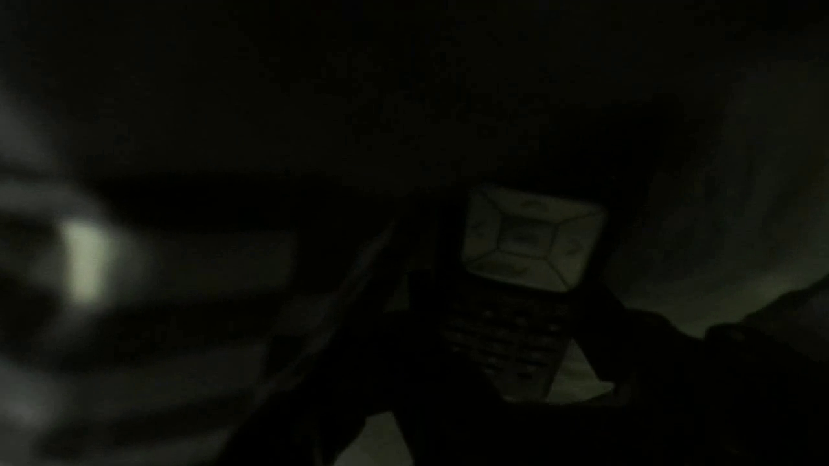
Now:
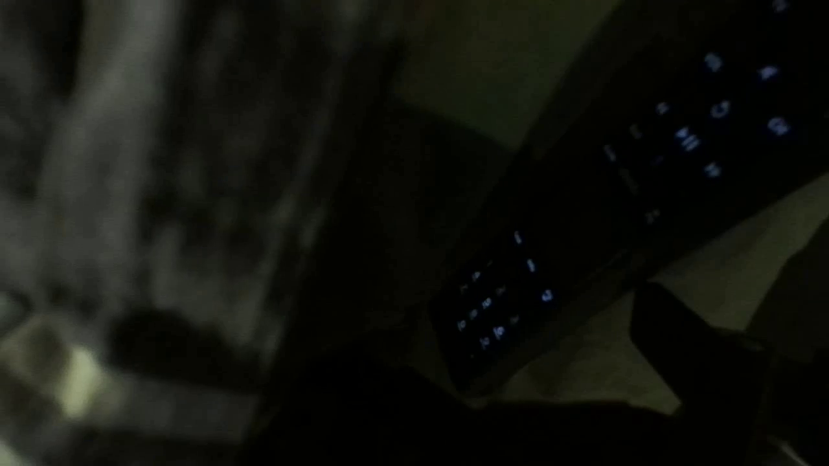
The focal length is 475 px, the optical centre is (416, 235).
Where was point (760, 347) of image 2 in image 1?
on the gripper
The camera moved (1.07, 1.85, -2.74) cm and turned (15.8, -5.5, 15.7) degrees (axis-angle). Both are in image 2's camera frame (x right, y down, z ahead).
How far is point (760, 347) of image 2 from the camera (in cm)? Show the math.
Same point in image 1: it moves with the camera, so can't triangulate
Depth ≈ 11.5 cm
